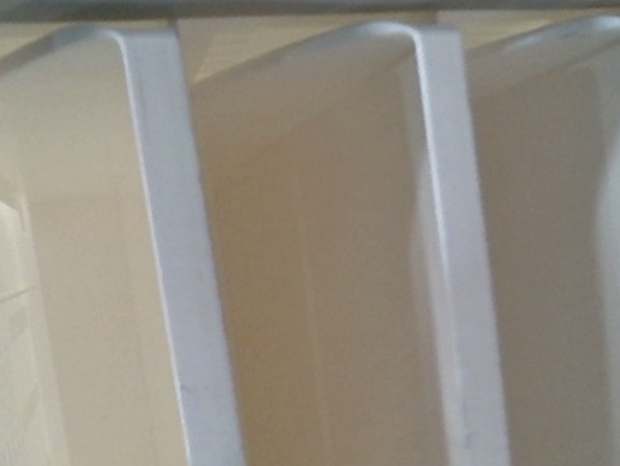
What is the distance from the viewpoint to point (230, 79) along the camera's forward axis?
188 millimetres

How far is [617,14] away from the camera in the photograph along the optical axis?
0.603 feet

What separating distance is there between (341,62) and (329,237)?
0.07 meters

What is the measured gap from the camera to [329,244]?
231 mm

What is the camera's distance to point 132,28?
0.458 feet

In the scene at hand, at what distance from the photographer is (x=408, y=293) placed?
0.18 meters

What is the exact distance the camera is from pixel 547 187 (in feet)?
0.69

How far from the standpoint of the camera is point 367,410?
21.5cm

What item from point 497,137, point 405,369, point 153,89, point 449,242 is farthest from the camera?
point 497,137

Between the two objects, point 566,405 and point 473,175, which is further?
point 566,405

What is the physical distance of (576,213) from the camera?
0.21m

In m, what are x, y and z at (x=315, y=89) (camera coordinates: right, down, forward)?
(0.002, -0.042, 0.199)

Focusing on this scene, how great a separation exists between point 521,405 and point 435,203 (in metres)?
0.10

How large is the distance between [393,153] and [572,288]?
8.1cm

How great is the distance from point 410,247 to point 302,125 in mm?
79

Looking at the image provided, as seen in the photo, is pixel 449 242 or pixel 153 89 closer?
pixel 153 89

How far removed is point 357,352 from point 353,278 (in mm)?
26

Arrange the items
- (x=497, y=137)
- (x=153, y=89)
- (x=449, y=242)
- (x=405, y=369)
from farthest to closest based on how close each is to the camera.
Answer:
(x=497, y=137) > (x=405, y=369) > (x=449, y=242) > (x=153, y=89)

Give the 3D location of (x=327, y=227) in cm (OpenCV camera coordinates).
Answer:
(0.6, -0.2, 23.0)

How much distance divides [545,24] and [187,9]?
0.10 m

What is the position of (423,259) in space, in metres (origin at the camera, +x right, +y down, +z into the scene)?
(0.029, 0.007, 0.168)

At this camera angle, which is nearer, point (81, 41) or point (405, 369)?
point (81, 41)

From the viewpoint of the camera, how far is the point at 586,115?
7.90 inches
